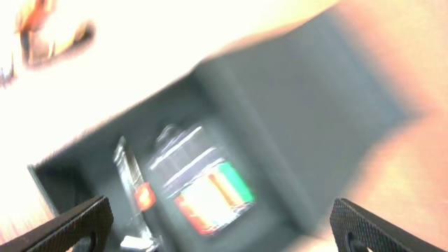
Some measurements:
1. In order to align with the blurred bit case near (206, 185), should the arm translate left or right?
left
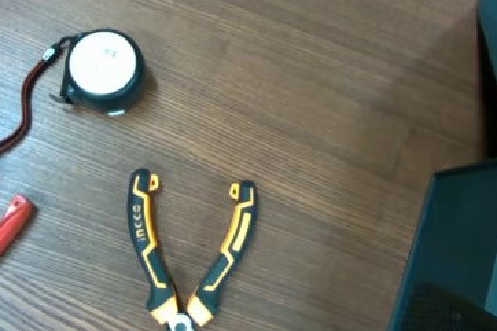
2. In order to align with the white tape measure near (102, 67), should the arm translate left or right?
left
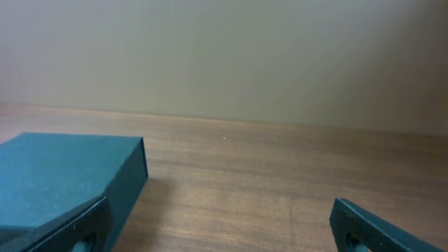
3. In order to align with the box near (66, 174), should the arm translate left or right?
left
